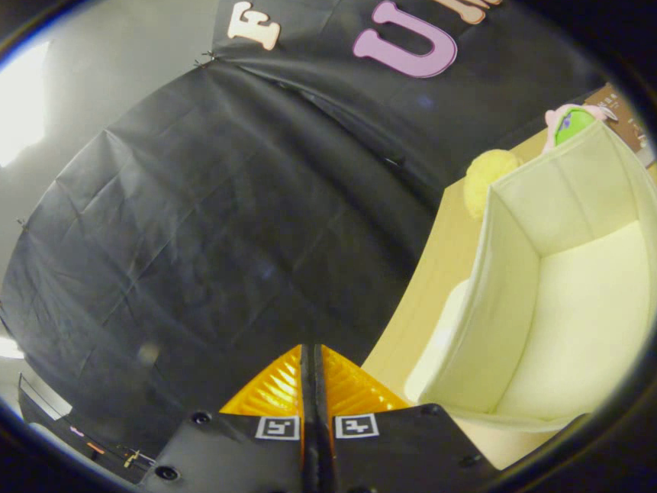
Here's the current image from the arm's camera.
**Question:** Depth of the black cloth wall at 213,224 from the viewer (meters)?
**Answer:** Estimated at 0.662 m.

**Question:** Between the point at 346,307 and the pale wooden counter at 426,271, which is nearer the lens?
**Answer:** The pale wooden counter at 426,271, I think.

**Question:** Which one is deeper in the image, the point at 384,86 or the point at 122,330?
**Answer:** The farther one is the point at 384,86.

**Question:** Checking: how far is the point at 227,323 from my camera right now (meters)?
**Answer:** About 0.616 m.

